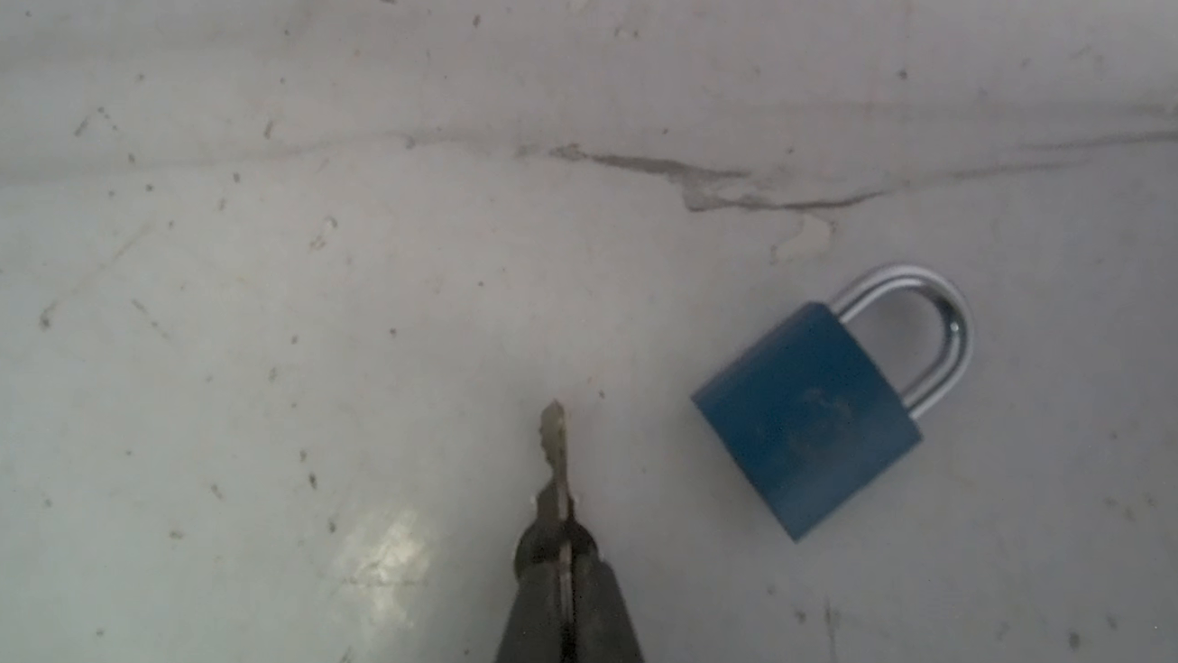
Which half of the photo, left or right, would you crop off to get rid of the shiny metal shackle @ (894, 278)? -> right
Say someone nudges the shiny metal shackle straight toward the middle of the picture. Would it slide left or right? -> left
